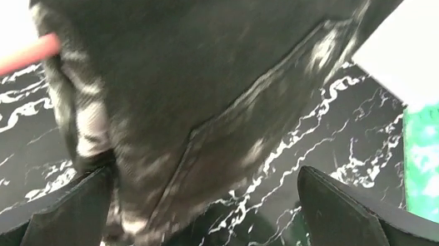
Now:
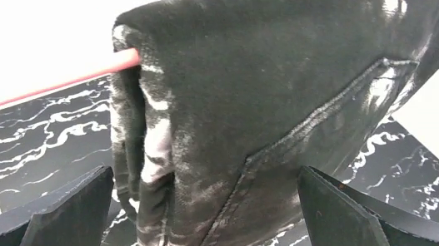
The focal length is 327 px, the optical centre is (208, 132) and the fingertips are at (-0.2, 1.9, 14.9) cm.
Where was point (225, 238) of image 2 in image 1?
[178, 201]
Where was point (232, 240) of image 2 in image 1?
[186, 201]
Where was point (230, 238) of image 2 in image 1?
[184, 200]
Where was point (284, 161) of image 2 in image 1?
[230, 130]
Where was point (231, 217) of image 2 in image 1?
[182, 183]
